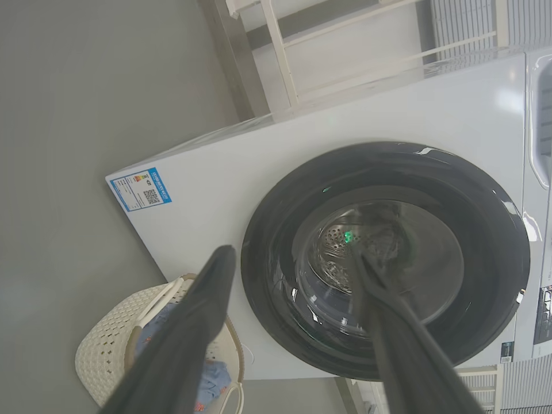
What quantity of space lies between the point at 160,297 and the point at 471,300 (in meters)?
0.528

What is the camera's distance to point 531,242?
0.421m

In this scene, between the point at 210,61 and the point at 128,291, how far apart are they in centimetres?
90.8

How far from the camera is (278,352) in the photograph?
25.66 inches

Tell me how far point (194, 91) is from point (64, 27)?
0.418 meters

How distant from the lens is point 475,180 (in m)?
0.366

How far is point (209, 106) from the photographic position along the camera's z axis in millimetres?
1020

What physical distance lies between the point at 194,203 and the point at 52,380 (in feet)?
1.091

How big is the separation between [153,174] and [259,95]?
35.18 inches

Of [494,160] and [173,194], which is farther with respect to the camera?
[173,194]

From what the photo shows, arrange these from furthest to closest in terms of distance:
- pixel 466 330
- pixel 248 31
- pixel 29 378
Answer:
1. pixel 248 31
2. pixel 466 330
3. pixel 29 378

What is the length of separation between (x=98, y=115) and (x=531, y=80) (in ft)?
2.373

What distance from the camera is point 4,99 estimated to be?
0.433 metres

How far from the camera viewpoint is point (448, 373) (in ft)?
0.184

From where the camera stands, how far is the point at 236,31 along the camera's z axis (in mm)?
1229

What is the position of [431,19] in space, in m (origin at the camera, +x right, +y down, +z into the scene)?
(0.602, -0.731, 1.062)

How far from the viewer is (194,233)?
1.796 feet

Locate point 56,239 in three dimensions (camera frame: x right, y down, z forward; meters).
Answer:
(-0.344, 0.052, 0.459)

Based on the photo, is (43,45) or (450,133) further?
(43,45)

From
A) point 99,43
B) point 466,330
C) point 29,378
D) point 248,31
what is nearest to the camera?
point 29,378

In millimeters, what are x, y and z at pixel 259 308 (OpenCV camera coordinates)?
(-33, 199, 544)

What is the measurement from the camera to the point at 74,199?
0.501 m

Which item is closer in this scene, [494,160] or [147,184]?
[494,160]
